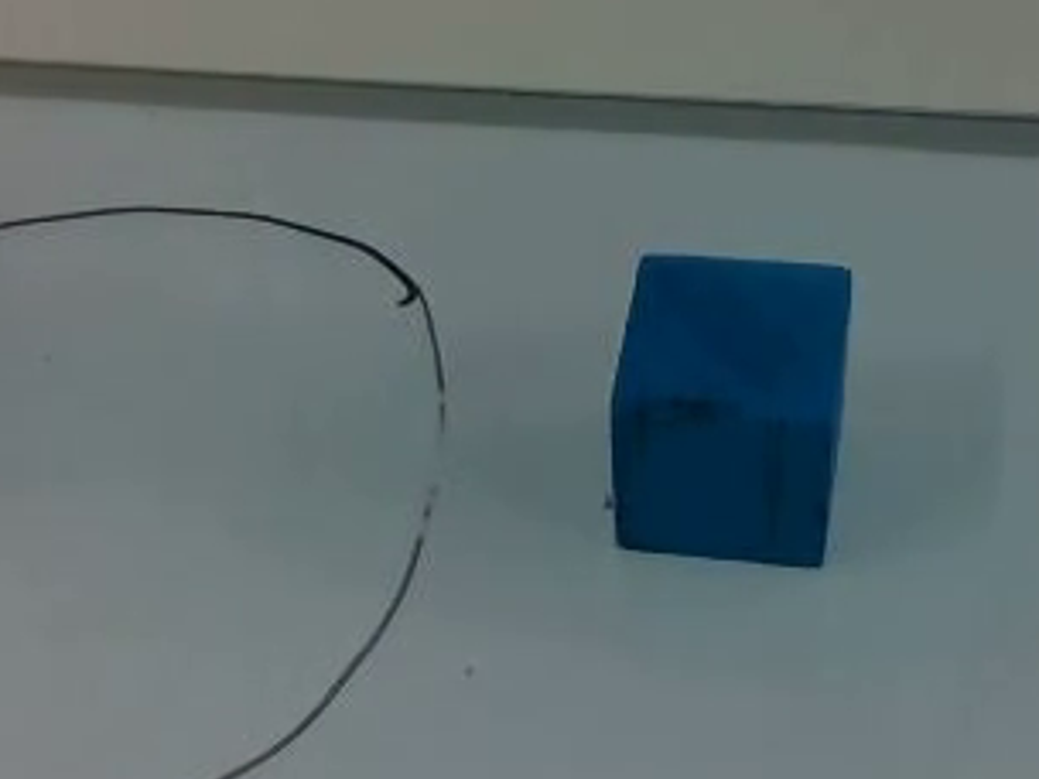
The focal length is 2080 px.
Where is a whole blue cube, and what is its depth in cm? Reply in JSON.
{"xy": [726, 421], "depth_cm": 44.2}
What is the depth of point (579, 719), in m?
0.451
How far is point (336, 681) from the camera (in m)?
0.461
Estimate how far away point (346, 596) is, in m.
0.477
